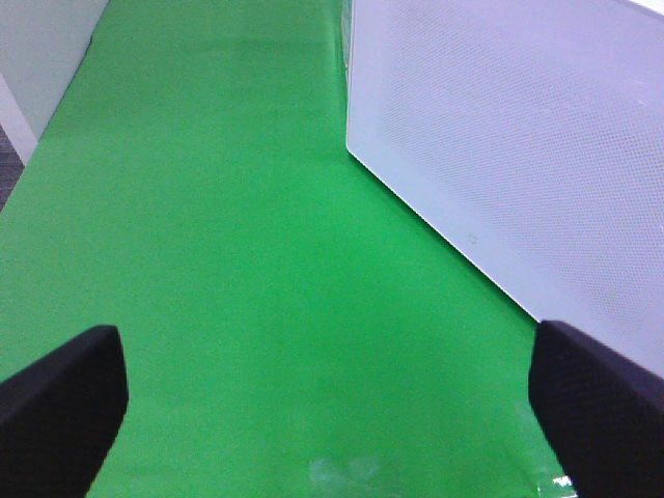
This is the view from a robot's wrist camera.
Tell me the distance from the camera to point (344,199). (in cm) Tell me briefly. Somewhere near 50.2 centimetres.
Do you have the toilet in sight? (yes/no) no
which of the green cloth-covered counter at pixel (228,250) and point (634,199) does the camera see from farther away
Tell me briefly. (Use "NOT_FOUND" if it's out of view.) The green cloth-covered counter at pixel (228,250) is further.
how far is it point (94,316) to point (178,226)
(in cm) Tell me briefly. About 10.9 centimetres, straight-line.
